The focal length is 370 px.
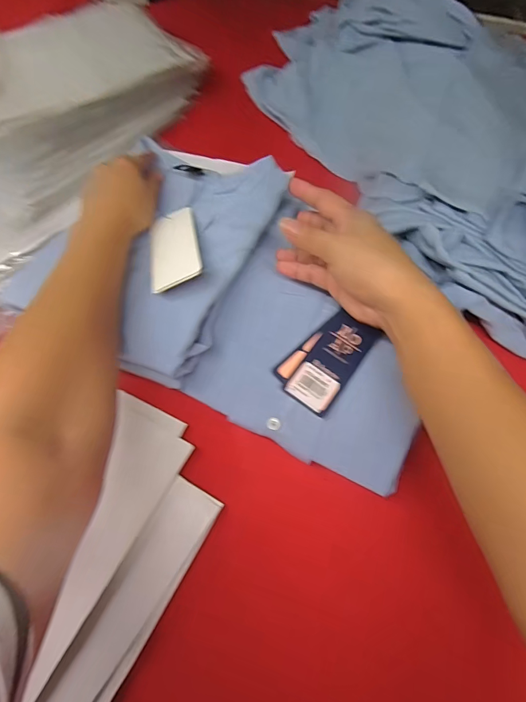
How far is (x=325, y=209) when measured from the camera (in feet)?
1.007

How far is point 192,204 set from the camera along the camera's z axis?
0.398m

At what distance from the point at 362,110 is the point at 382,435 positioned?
1.312ft

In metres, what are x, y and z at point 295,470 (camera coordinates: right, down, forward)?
(0.031, 0.114, 0.356)

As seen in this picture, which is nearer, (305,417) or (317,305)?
(305,417)

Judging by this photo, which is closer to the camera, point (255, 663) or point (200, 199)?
point (255, 663)

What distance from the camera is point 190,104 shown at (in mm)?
531

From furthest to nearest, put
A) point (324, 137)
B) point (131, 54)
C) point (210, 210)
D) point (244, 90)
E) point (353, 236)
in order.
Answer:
1. point (131, 54)
2. point (244, 90)
3. point (324, 137)
4. point (210, 210)
5. point (353, 236)

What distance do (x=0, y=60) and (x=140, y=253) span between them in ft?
1.208

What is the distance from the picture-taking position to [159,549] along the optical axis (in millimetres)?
295

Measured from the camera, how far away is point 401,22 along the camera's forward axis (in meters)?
0.453

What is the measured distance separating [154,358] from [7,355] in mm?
109

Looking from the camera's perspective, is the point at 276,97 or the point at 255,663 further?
the point at 276,97

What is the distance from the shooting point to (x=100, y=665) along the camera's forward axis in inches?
10.72

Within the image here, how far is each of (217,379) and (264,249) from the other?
0.138 meters

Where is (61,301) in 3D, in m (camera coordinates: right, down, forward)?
(-0.142, -0.034, 0.263)

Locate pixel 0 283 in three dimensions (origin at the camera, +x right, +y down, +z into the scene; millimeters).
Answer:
(-280, -72, 401)

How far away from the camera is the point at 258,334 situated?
34.2 centimetres

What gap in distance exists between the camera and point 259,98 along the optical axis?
0.513 meters

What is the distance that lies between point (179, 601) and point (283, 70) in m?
0.633

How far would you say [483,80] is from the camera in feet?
1.423

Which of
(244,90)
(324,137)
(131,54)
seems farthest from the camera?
(131,54)

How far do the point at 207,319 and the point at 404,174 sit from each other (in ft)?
0.858
